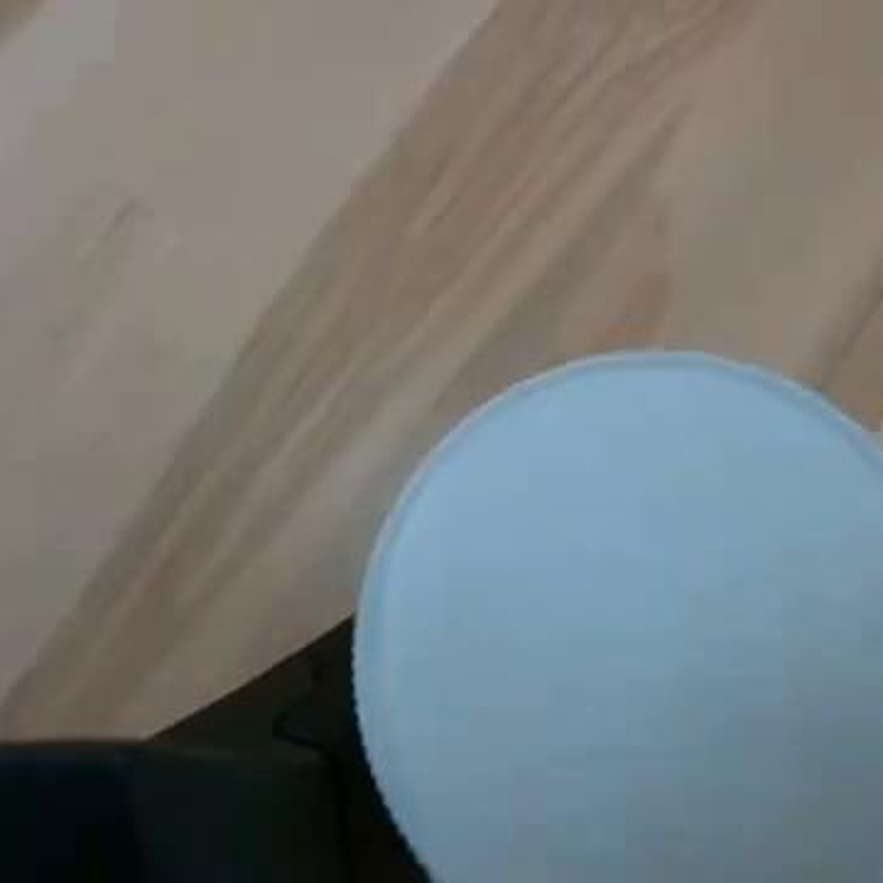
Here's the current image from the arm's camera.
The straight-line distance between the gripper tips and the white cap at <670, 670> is 1.9 in.
